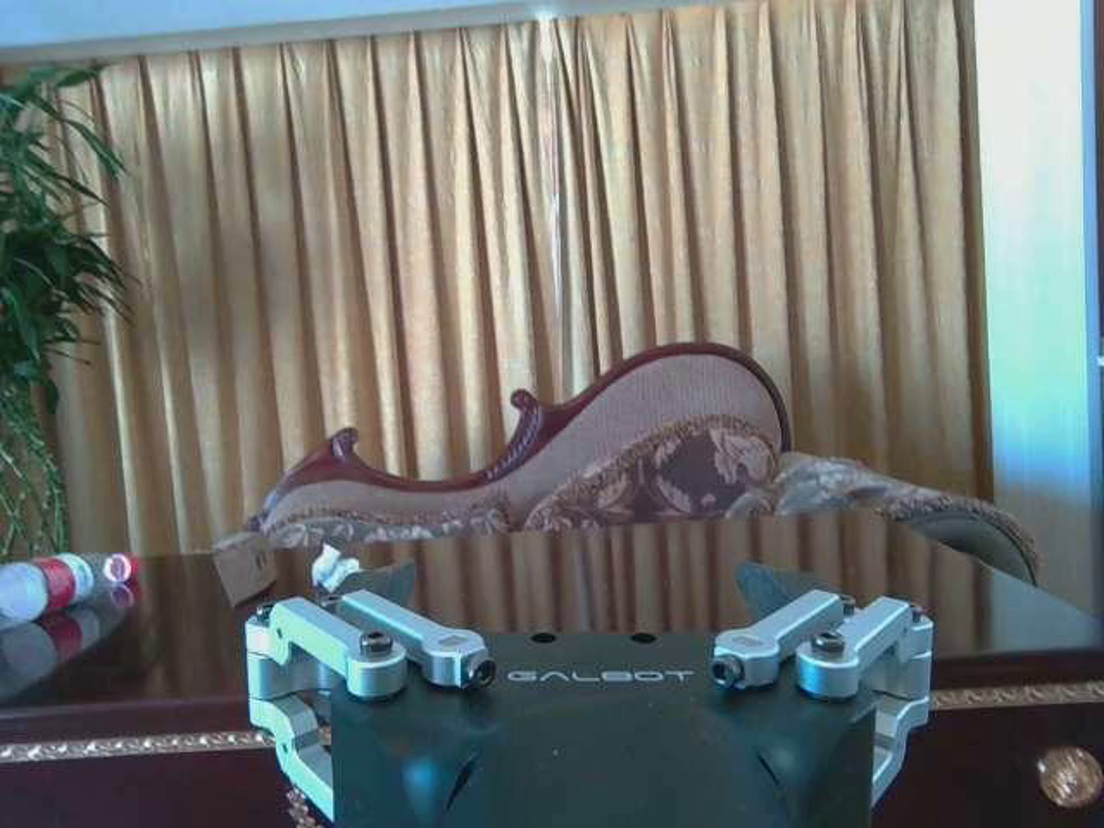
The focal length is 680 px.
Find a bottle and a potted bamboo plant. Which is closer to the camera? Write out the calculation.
Bottle: pixel (43, 585), depth ~ 69.6 cm
Potted bamboo plant: pixel (59, 276), depth ~ 204.3 cm
Depths: 69.6 < 204.3
Answer: bottle
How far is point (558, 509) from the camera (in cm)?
182.6
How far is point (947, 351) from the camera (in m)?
2.586
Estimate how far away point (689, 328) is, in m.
2.632
